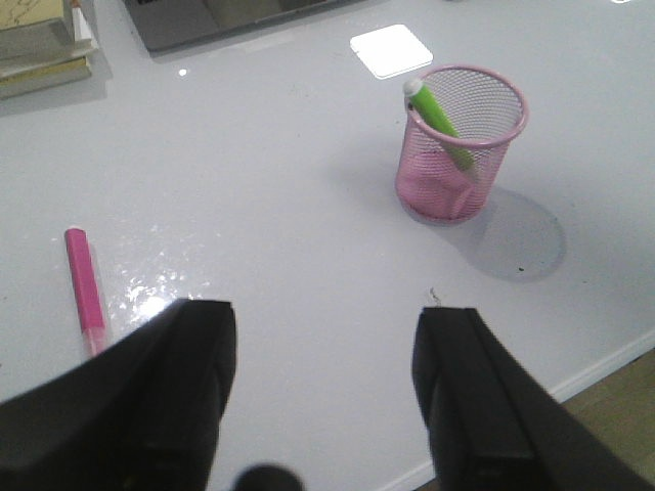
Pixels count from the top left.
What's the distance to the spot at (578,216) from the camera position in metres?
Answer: 0.431
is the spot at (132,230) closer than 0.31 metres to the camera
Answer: nope
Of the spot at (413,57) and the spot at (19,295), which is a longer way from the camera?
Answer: spot at (413,57)
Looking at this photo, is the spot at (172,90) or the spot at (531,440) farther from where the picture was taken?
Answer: spot at (172,90)
